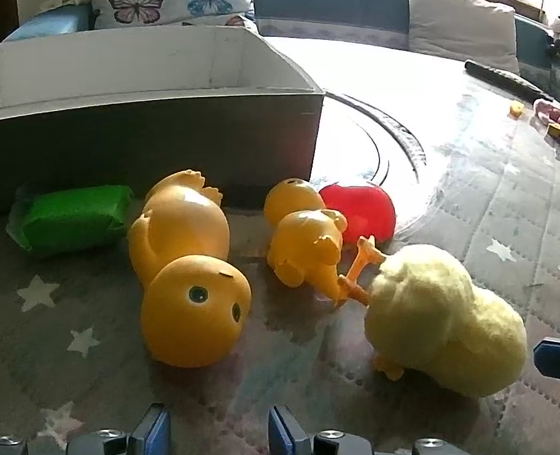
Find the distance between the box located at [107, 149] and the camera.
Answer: 0.252 m
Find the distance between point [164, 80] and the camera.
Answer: 0.425 m
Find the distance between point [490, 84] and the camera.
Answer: 0.677 m
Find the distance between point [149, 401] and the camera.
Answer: 0.175 m
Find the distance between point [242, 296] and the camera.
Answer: 0.183 m
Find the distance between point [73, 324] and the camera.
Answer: 0.200 m
